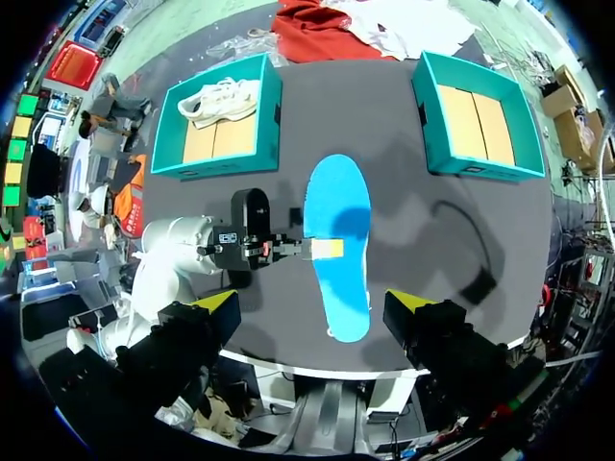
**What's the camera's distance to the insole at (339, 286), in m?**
Approximately 0.255 m.

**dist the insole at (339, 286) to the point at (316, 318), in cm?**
About 32.9 cm, straight-line.

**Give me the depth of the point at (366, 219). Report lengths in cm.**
Roughly 25.2 cm from the viewpoint.

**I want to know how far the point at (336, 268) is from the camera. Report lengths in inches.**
10.1 in, roughly.

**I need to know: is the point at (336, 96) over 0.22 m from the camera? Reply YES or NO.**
YES

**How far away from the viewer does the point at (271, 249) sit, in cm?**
25.1 cm, roughly.

